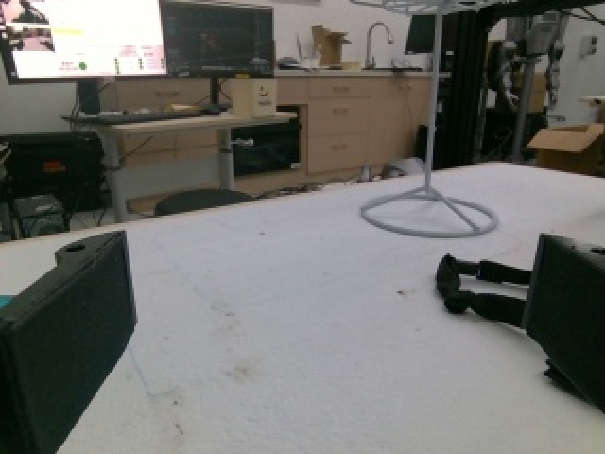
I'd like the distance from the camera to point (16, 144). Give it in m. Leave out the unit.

2.21

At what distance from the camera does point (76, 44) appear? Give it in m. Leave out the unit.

1.44

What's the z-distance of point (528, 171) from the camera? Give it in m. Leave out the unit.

0.65

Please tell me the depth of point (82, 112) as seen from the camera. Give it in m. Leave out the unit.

1.61

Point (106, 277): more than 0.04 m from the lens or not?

yes

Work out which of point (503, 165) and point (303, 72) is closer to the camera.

point (503, 165)

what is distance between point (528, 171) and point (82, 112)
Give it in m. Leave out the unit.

1.61

